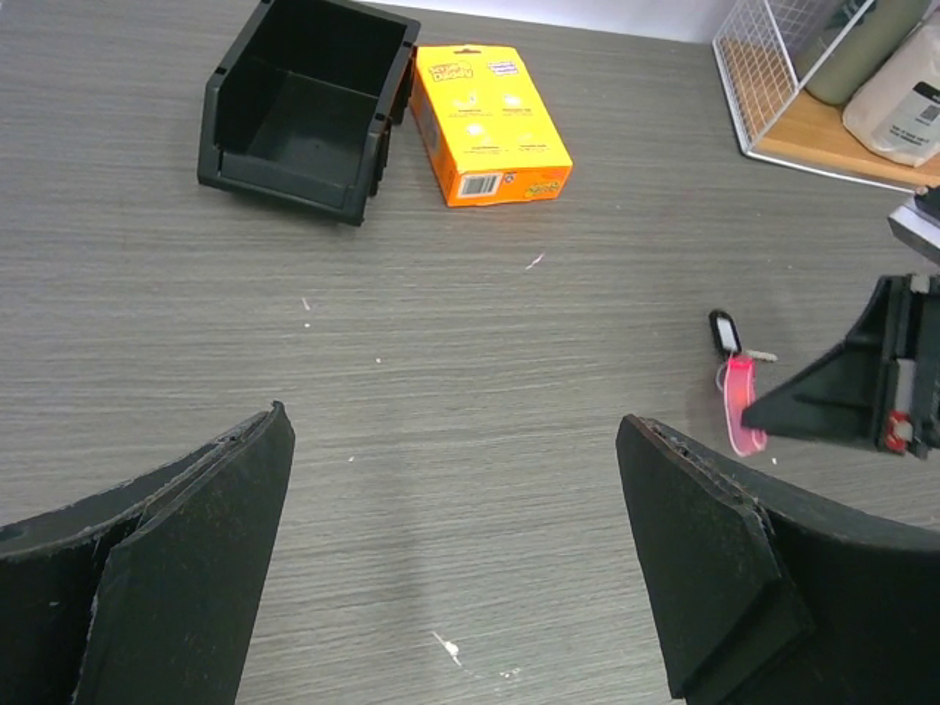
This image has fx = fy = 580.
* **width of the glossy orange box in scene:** 11.0 cm.
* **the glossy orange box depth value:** 46.3 cm.
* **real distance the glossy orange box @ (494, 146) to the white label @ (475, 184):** 3.5 cm.
